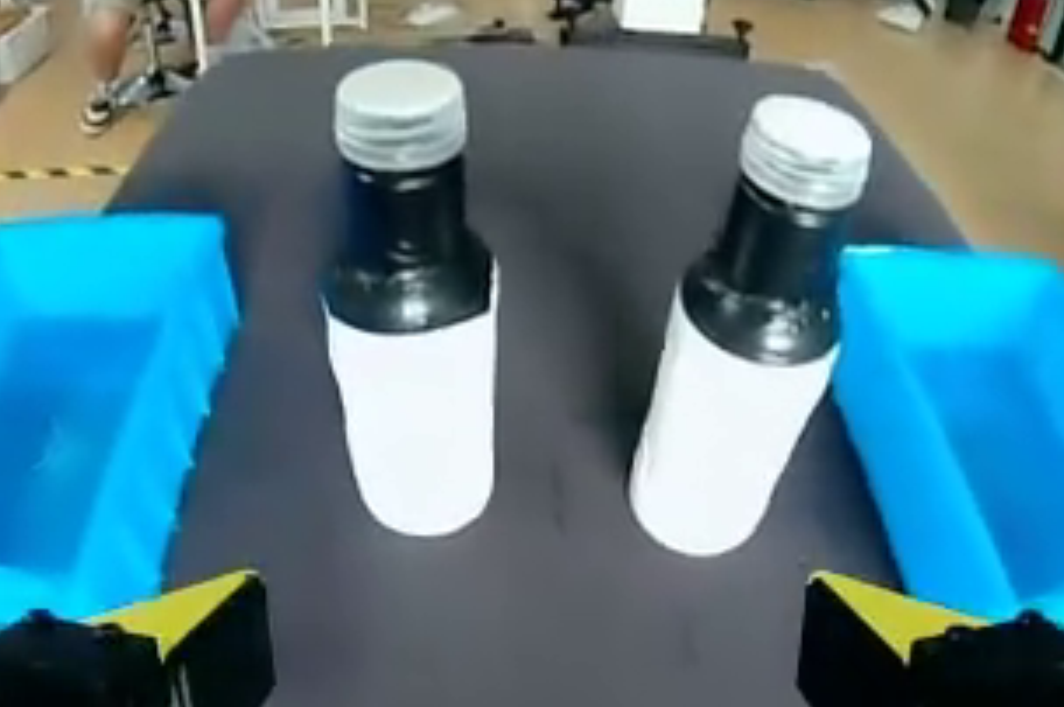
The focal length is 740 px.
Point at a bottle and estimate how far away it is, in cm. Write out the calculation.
Pixel: (754, 341)
Edges: (672, 308), (838, 349)
Apparent size = sqrt((838 - 672)^2 + (349 - 308)^2) = 171 px
Real size: about 6.1 cm
Distance = focal length * real size / apparent size = 740 * 6.1 / 171 = 26.4 cm
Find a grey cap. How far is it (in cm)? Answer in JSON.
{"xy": [404, 106], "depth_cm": 19.9}
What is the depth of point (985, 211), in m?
2.11
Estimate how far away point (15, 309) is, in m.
0.36
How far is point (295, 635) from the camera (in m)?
0.27
